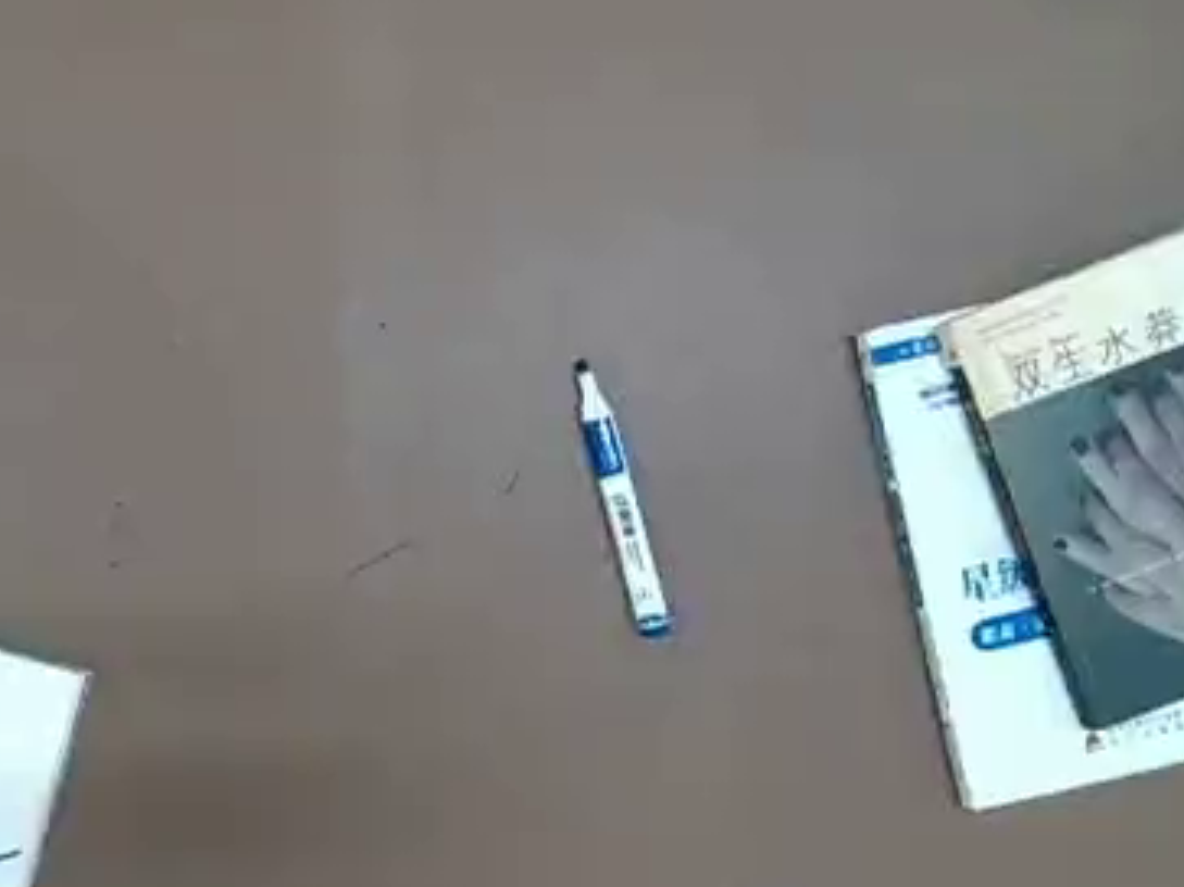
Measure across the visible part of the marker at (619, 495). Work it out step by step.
True size ≈ 13.7 cm
Edges: (583, 362), (657, 636)
Size in pixels = √((657 − 583)² + (636 − 362)²) = 284 px
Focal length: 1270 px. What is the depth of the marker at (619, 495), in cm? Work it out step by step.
Depth = focal length × true size / size in pixels = 1270 × 13.7 / 284 = 61.3 cm
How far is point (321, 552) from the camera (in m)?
0.613
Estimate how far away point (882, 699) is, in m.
0.615
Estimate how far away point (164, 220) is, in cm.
61.1
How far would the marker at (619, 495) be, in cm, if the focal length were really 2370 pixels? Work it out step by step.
Depth = focal length × true size / size in pixels = 2370 × 13.7 / 284 = 114.3 cm
